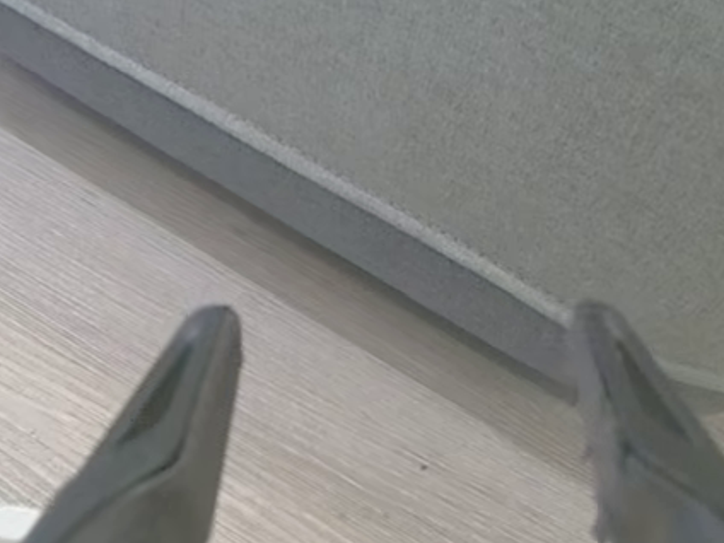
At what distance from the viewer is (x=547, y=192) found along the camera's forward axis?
0.992 ft

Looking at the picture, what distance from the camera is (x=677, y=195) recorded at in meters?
0.28

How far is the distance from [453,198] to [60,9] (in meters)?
0.20

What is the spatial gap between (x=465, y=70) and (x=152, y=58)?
0.15 m

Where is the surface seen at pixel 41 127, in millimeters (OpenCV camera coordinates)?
(-190, -86, 510)

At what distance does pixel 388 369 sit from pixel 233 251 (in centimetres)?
11.1

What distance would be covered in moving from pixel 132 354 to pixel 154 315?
1.00 inches

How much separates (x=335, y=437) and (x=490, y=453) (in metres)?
0.08

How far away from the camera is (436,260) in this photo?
36.2 centimetres

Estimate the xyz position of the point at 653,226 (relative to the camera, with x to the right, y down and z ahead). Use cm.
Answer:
(10.3, -1.6, 29.0)

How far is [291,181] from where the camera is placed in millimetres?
381

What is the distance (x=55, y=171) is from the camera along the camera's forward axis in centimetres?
49.5

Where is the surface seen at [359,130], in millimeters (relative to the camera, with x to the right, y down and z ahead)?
(-1, -56, 331)

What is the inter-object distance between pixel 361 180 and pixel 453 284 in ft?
0.21

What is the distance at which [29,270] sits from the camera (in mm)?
453

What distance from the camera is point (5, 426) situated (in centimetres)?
40.2

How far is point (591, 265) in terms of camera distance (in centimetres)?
31.5

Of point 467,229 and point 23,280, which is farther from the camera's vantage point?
point 23,280

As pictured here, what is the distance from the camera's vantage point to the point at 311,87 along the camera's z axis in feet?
1.08
